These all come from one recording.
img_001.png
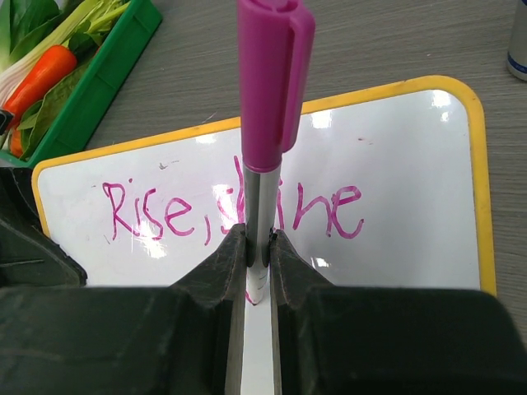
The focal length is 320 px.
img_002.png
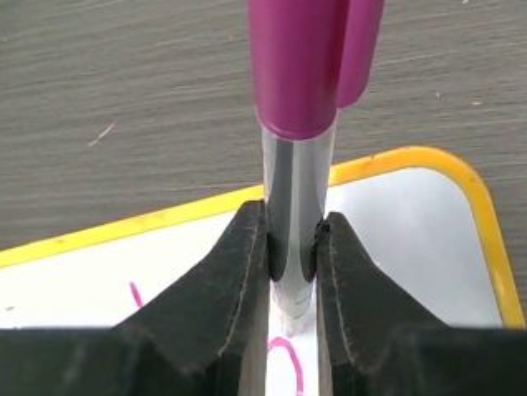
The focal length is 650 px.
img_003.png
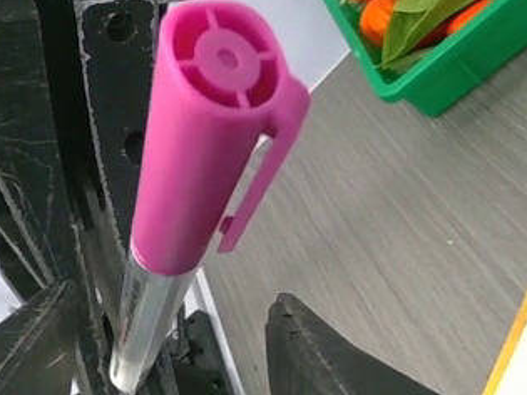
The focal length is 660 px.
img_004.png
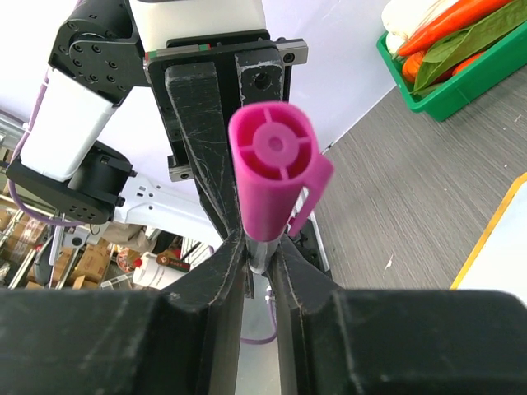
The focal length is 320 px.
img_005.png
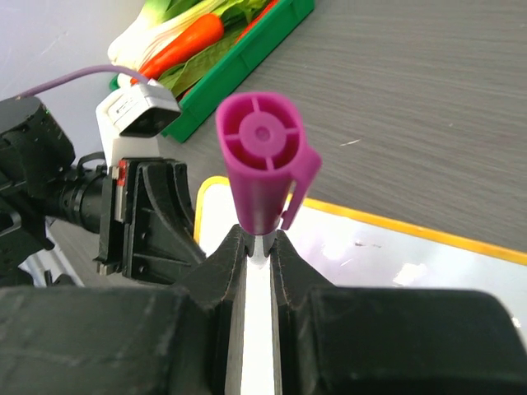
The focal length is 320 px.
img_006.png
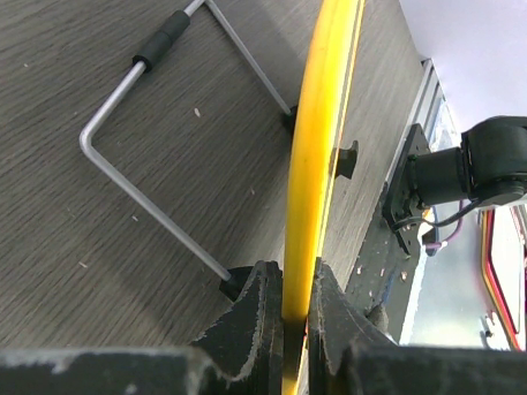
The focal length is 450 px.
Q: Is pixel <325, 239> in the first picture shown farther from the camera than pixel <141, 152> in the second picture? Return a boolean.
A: false
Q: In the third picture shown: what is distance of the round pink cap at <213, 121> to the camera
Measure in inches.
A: about 2.5 inches
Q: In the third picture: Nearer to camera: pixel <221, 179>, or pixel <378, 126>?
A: pixel <221, 179>
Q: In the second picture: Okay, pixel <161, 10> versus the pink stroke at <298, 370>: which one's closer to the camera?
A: the pink stroke at <298, 370>
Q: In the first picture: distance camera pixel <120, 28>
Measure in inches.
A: about 20.5 inches
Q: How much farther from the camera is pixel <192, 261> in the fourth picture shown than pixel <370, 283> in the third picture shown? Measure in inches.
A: 14.5 inches
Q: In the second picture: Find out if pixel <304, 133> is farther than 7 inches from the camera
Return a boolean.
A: false
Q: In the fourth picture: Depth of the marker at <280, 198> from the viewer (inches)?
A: about 2.6 inches
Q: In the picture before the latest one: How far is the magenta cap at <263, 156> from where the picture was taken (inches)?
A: about 2.4 inches
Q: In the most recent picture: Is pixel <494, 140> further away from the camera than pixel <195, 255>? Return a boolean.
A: true
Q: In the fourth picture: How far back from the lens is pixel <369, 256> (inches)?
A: about 19.1 inches
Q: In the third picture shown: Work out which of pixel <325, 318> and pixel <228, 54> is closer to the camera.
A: pixel <228, 54>
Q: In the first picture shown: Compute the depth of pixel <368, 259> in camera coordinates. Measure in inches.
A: about 6.2 inches
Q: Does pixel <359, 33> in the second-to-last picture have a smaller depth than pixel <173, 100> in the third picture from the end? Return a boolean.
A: false
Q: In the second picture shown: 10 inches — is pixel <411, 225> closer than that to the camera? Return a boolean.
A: true
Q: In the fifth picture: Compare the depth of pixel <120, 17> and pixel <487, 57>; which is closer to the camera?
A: pixel <487, 57>
